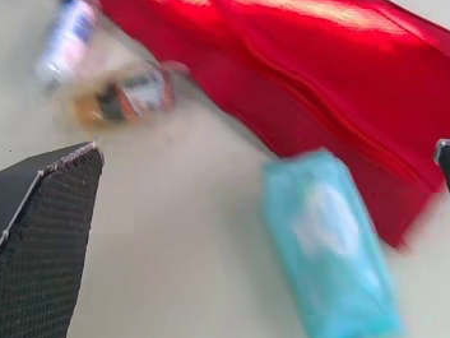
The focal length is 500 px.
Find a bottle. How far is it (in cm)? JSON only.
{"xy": [137, 92], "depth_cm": 30.6}
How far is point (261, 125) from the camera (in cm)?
30.4
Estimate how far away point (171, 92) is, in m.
0.32
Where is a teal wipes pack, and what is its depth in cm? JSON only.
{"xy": [315, 213], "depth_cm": 24.3}
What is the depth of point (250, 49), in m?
0.34
